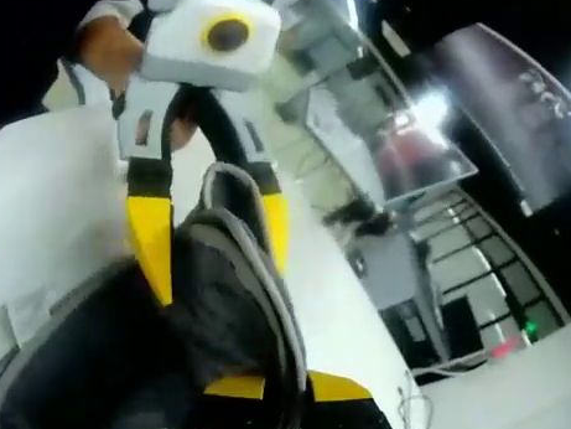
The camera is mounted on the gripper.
The range from the camera to the towel @ (103,363) is 121 millimeters.
The range from the camera to pixel (332,55) is 3958 millimeters.
The estimated depth of pixel (62,345) from the camera is 105 millimeters.
Taking depth into account, pixel (332,55) and the towel @ (103,363) are 4907 millimeters apart.
The estimated distance from pixel (154,145) to pixel (62,345) is 137 millimeters.
The distance from the camera to pixel (159,39) comes out to 108 millimeters.
The real-world distance between pixel (95,174) and pixel (203,31) is approximately 183 millimeters.
